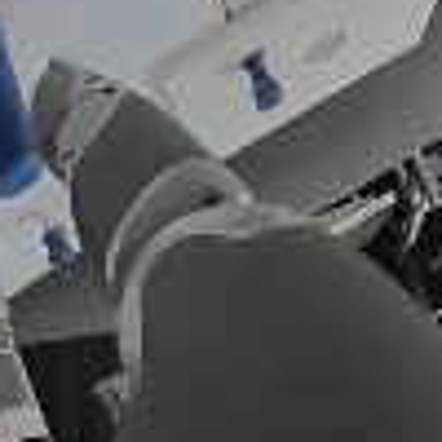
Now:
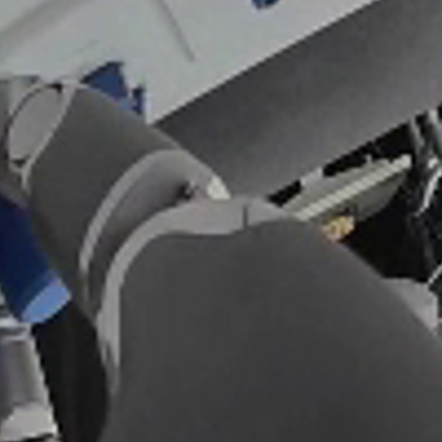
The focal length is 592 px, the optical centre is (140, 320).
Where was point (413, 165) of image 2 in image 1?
[399, 200]
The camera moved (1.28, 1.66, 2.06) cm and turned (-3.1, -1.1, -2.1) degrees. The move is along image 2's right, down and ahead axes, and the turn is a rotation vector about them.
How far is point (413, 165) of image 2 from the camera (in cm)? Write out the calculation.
Match in image 1: (399, 200)
Lens distortion: too large to triangulate
Depth ≈ 148.0 cm
